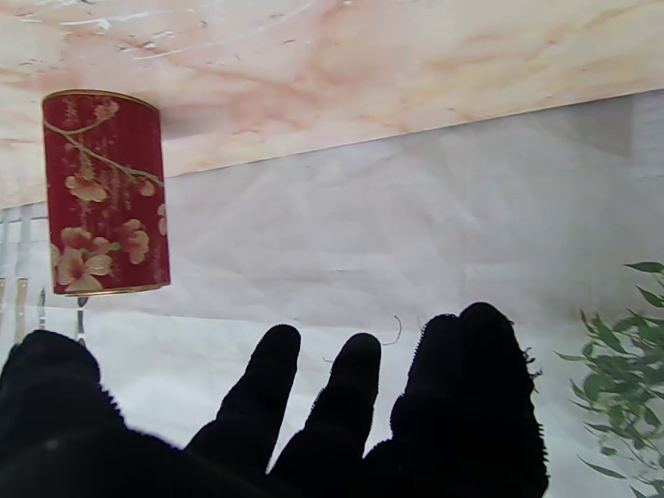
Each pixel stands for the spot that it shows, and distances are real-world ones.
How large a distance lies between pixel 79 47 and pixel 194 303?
1.316 ft

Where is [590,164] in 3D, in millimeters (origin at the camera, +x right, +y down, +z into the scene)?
(275, -89, 427)

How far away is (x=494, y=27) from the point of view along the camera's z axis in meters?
0.28

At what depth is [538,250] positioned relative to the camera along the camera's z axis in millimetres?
433

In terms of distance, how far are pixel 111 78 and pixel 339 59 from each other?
178 mm

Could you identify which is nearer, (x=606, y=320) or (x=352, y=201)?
(x=606, y=320)

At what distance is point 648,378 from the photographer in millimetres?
383

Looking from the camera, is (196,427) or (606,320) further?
(196,427)

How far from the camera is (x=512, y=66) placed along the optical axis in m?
0.34

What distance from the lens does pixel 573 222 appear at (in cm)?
42.6

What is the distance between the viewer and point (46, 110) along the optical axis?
11.62 inches

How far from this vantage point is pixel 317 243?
20.49 inches

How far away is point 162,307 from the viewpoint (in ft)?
1.95

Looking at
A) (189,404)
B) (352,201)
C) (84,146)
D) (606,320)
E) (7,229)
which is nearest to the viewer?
(84,146)

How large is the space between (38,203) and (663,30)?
938 mm

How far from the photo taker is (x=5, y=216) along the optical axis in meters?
0.75

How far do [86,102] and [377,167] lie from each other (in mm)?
334

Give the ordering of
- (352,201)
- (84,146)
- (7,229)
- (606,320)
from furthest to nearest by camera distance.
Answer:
(7,229) > (352,201) > (606,320) > (84,146)

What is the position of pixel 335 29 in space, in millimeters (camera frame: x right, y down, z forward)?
(2, -147, 257)

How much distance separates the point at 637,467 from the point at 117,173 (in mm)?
559

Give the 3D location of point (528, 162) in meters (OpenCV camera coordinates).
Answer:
(0.221, -0.098, 0.450)

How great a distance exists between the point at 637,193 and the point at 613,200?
21 millimetres

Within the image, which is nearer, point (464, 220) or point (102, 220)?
point (102, 220)
